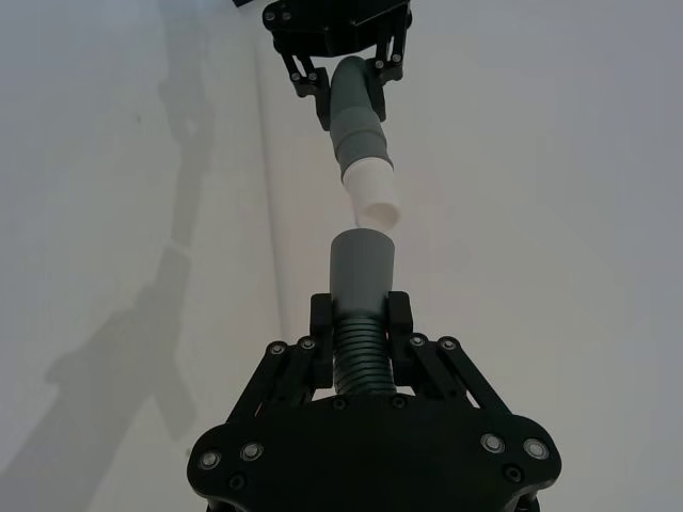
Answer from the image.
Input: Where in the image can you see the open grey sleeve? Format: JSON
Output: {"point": [363, 267]}
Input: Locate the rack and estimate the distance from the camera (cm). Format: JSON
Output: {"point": null, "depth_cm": null}
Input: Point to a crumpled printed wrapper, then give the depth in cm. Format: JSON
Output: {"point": null, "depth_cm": null}
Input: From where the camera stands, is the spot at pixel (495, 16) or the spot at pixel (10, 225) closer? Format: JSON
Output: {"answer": "spot at pixel (10, 225)"}
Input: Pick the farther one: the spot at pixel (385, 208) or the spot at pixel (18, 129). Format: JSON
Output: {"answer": "spot at pixel (18, 129)"}
